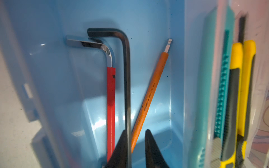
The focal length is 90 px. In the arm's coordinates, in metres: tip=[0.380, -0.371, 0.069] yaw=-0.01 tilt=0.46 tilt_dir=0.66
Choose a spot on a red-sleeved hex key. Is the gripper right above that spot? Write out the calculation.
Red-sleeved hex key: pixel (111, 101)
Spot straight below the gripper: (121, 111)
Offset right in the picture ≈ -0.016 m
Offset up in the picture ≈ 0.022 m
Picture right, in the arm's axes = (cos(yaw), sin(yaw)) = (cos(-0.01), sin(-0.01)) = (1.000, -0.010)
Picture up, in the arm's axes = (-sin(yaw), cos(yaw)) = (0.010, 1.000)
Move = offset right × picture right + offset up × picture up = -0.016 × (1.000, -0.010) + 0.022 × (0.010, 1.000) = (-0.016, 0.022) m
Target = tip + move = (0.380, -0.371) + (-0.016, 0.022) = (0.364, -0.349) m
Distance to move = √((-0.016)² + 0.022²) = 0.027 m
Lined up (within 0.02 m)? 0.027 ≥ 0.02, so no
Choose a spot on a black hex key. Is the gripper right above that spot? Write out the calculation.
Black hex key: pixel (126, 72)
Spot straight below the gripper: (121, 111)
Offset right in the picture ≈ 0.006 m
Offset up in the picture ≈ 0.057 m
Picture right, in the arm's axes = (cos(yaw), sin(yaw)) = (cos(-0.01), sin(-0.01)) = (1.000, -0.010)
Picture up, in the arm's axes = (-sin(yaw), cos(yaw)) = (0.010, 1.000)
Move = offset right × picture right + offset up × picture up = 0.006 × (1.000, -0.010) + 0.057 × (0.010, 1.000) = (0.007, 0.057) m
Target = tip + move = (0.380, -0.371) + (0.007, 0.057) = (0.387, -0.314) m
Distance to move = √(0.007² + 0.057²) = 0.057 m
Lined up (within 0.02 m)? 0.057 ≥ 0.02, so no
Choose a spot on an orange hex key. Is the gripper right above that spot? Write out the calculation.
Orange hex key: pixel (151, 87)
Spot straight below the gripper: (121, 111)
Offset right in the picture ≈ 0.047 m
Offset up in the picture ≈ 0.033 m
Picture right, in the arm's axes = (cos(yaw), sin(yaw)) = (cos(-0.01), sin(-0.01)) = (1.000, -0.010)
Picture up, in the arm's axes = (-sin(yaw), cos(yaw)) = (0.010, 1.000)
Move = offset right × picture right + offset up × picture up = 0.047 × (1.000, -0.010) + 0.033 × (0.010, 1.000) = (0.047, 0.033) m
Target = tip + move = (0.380, -0.371) + (0.047, 0.033) = (0.427, -0.338) m
Distance to move = √(0.047² + 0.033²) = 0.057 m
Lined up (within 0.02 m)? 0.057 ≥ 0.02, so no
